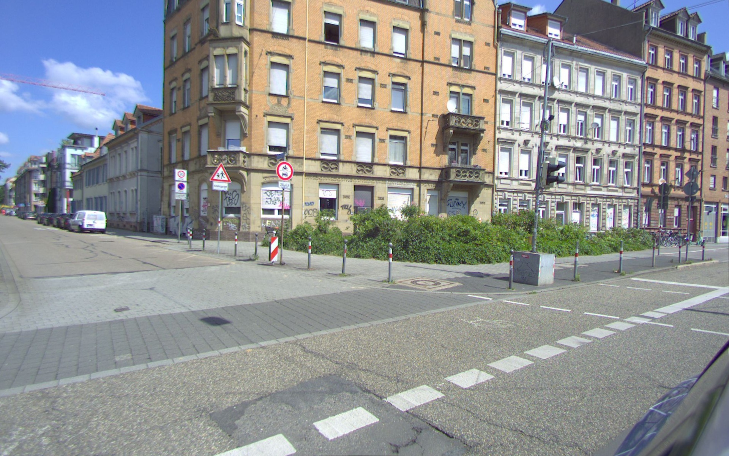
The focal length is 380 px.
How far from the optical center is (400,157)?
25.0 meters

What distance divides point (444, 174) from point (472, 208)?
3.24m

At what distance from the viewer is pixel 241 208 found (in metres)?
21.6

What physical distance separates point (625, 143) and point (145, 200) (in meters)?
40.5

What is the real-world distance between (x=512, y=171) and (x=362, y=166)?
11.7 m

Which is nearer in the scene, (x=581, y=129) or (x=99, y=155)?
(x=581, y=129)

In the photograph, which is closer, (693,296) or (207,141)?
(693,296)

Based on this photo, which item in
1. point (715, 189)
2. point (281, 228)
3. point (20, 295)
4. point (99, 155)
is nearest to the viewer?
point (20, 295)

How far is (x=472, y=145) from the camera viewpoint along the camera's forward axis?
26441 mm

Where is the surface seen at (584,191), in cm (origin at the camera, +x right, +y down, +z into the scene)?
(1792, -244, 3002)

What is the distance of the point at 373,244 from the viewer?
46.4 ft

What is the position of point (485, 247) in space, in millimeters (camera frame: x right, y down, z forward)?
(4609, 832, 13752)

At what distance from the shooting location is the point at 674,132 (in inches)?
1328

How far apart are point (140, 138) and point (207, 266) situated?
25.3 metres

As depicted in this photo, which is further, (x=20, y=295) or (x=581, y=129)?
(x=581, y=129)

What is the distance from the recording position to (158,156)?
32.3 m

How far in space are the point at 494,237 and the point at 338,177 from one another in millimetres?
11650

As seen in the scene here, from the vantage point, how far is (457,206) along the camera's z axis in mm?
26361

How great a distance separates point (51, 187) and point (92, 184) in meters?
40.4

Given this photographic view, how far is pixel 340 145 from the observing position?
921 inches

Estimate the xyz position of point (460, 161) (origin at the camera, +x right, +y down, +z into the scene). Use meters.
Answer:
(7.01, -4.14, 26.12)

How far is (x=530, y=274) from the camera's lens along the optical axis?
9495mm

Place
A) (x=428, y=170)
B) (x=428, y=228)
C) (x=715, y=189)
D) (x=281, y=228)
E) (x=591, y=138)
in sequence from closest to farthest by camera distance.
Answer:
(x=428, y=228), (x=281, y=228), (x=428, y=170), (x=591, y=138), (x=715, y=189)
